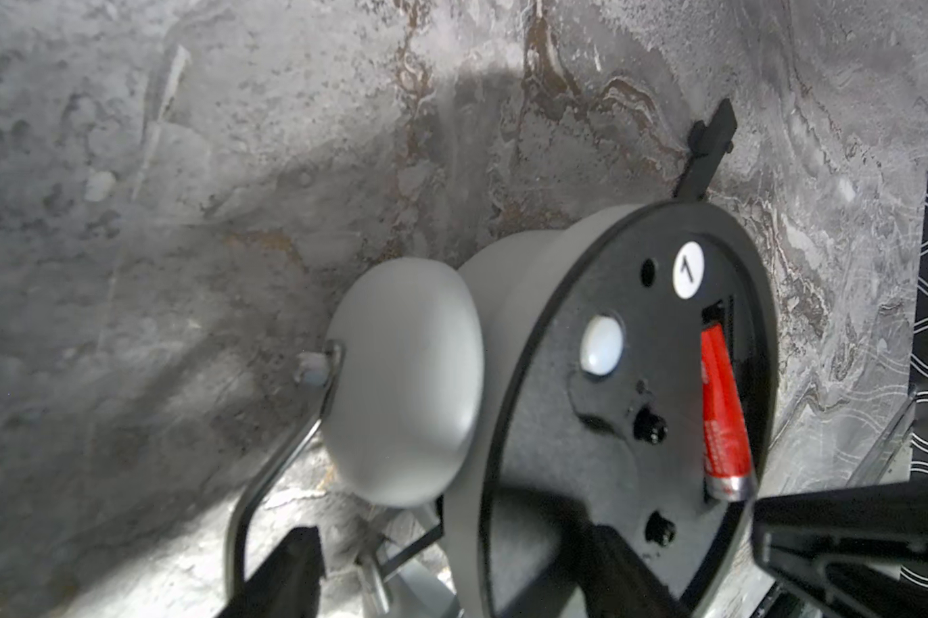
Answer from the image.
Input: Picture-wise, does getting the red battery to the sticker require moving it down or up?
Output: Up
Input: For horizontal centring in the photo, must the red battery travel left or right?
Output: Left
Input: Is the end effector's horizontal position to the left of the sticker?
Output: Yes
